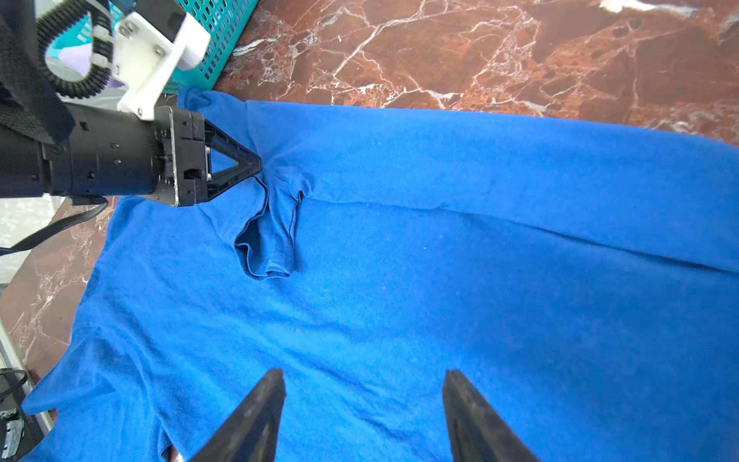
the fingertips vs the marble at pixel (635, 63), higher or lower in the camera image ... lower
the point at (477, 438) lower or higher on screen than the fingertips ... lower
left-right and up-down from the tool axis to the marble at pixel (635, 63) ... 22.5 cm right, 10.7 cm up
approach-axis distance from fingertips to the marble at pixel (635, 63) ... 18.1 cm
